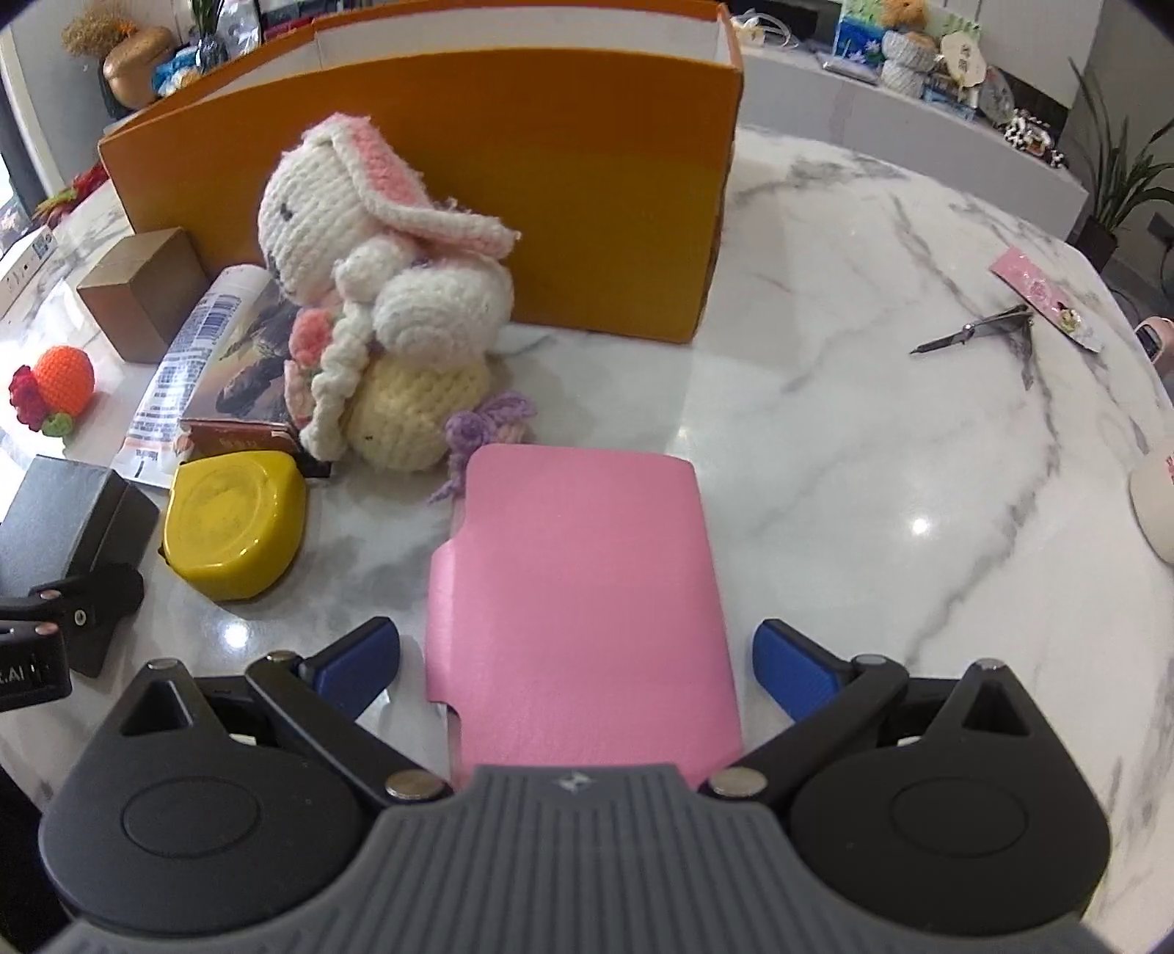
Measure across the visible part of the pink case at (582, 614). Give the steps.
Actual size ≈ 6.9 cm
Endpoints: (428, 615), (722, 614)
Size in the image = sqrt((722 - 428)^2 + (615 - 614)^2) = 294 px
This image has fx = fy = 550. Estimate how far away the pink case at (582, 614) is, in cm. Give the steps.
Depth = focal length * actual size / size in the image = 550 * 6.9 / 294 = 12.9 cm
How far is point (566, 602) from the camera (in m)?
0.122
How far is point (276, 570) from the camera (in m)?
0.154
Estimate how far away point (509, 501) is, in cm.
14.2
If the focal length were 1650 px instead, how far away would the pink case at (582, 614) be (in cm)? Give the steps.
Depth = focal length * actual size / size in the image = 1650 * 6.9 / 294 = 38.7 cm
